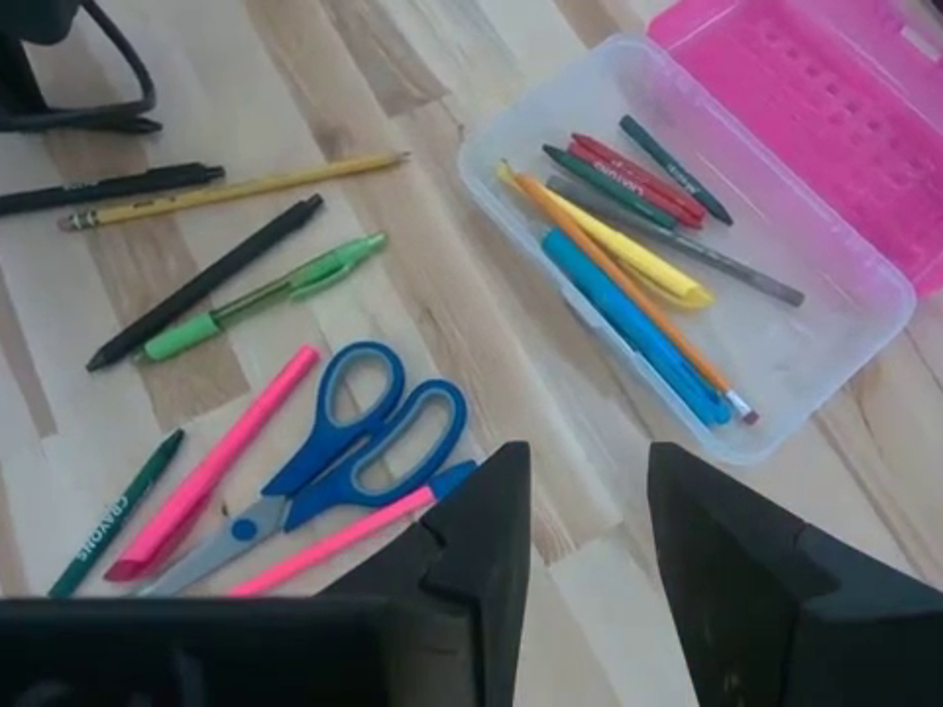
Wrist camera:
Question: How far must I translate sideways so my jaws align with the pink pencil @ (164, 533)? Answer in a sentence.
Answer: Compared with the fingertips, the pink pencil @ (164, 533) sits off to the side by 17.8 centimeters left.

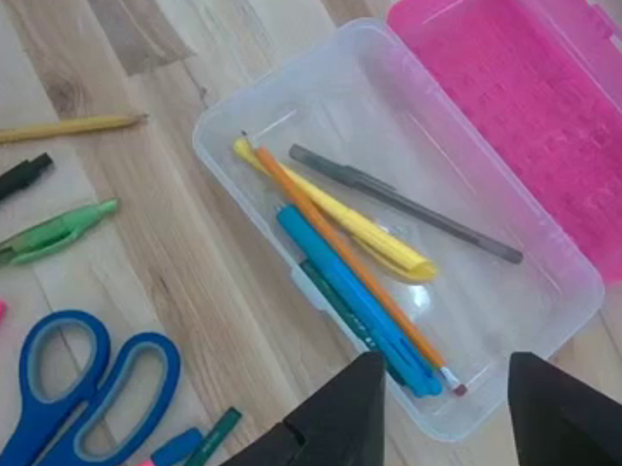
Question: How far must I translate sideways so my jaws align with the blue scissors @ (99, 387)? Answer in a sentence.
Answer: Compared with the fingertips, the blue scissors @ (99, 387) sits off to the side by 15.8 centimeters left.

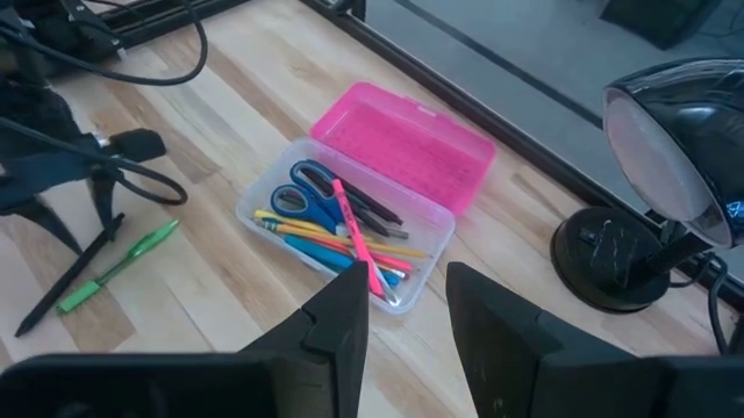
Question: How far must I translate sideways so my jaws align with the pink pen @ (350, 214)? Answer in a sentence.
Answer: Compared with the fingertips, the pink pen @ (350, 214) sits off to the side by 3.6 centimeters left.

